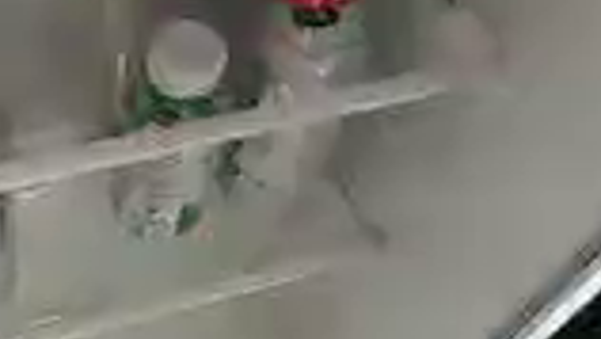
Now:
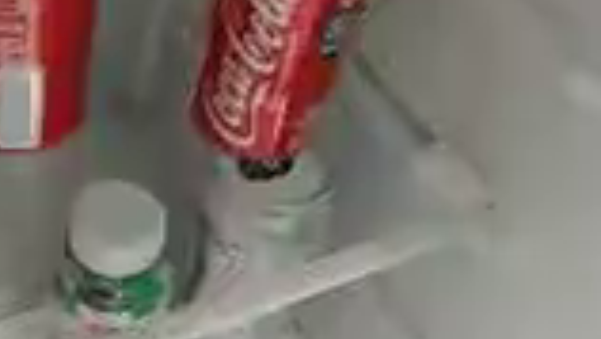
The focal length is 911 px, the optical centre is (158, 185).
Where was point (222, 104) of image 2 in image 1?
out of view
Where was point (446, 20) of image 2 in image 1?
out of view
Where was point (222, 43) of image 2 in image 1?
out of view
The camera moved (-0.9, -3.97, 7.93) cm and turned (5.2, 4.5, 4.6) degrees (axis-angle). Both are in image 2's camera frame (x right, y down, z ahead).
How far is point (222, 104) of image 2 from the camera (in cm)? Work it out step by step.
Match in image 1: out of view, so can't triangulate
Depth by eye ~ 35.3 cm
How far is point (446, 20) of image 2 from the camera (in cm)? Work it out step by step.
Match in image 1: out of view, so can't triangulate
Depth by eye ~ 35.5 cm
